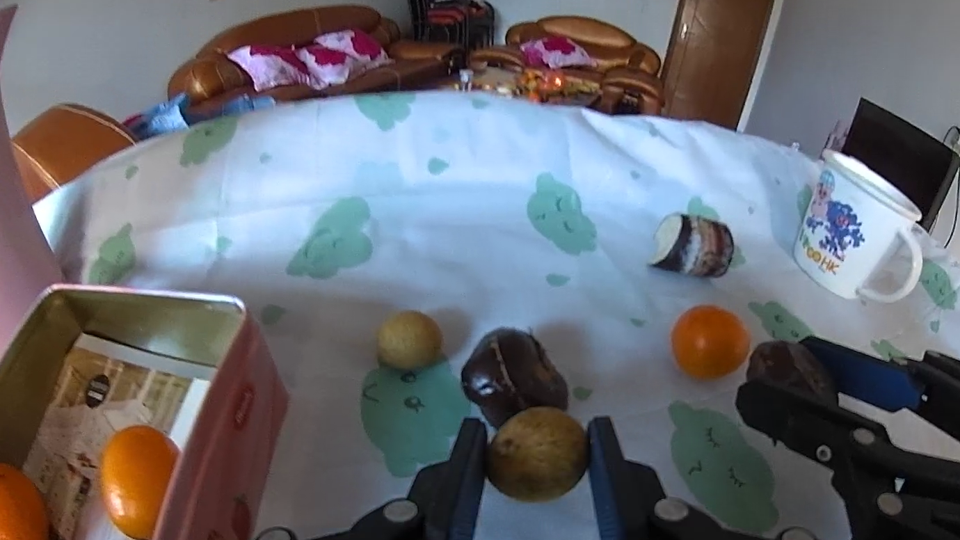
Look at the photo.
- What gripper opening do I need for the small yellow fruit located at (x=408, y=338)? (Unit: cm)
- approximately 2.7 centimeters
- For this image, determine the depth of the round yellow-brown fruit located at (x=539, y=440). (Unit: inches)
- approximately 4.2 inches
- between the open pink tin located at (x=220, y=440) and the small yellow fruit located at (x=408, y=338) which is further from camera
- the small yellow fruit
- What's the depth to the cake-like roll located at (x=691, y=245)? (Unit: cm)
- approximately 23.5 centimeters
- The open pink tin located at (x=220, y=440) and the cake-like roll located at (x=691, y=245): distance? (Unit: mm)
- approximately 244 millimeters
